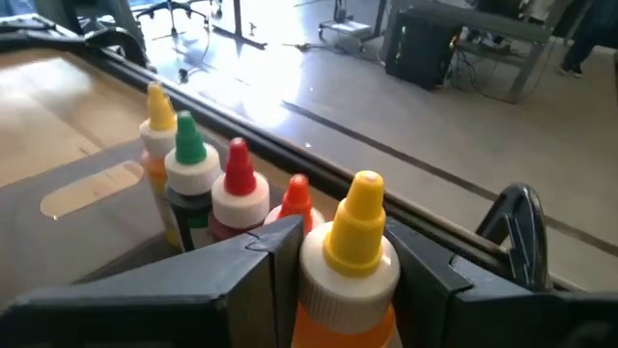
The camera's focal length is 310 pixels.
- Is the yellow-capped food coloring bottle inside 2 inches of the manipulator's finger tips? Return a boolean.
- True
